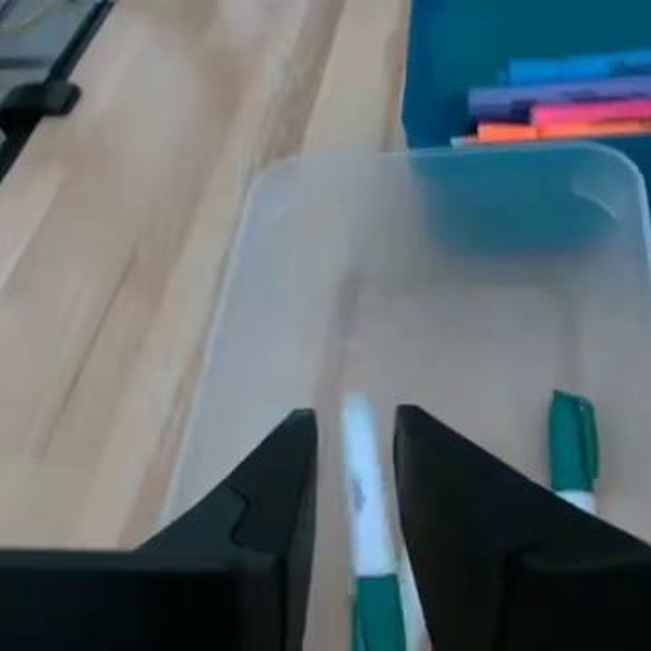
the white green-capped marker at (361,461) along-axis offset from the gripper tips (centimetres) = 8
horizontal and vertical TCP correction for the white green-capped marker at (361,461) (centimetres; count right and down as positive) = [1, 6]
